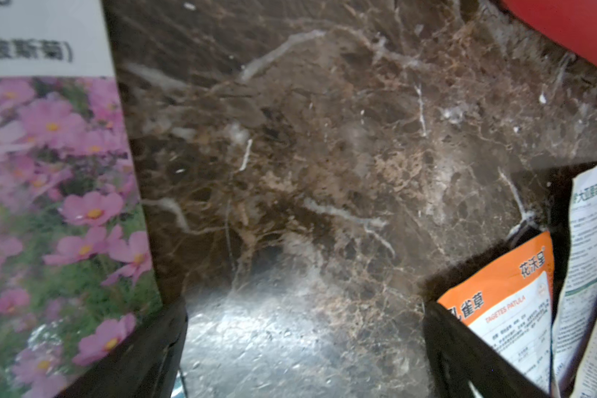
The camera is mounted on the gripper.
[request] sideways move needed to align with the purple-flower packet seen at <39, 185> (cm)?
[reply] 7.6 left
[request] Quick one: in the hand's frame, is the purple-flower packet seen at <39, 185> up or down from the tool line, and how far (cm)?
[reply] 5.4 up
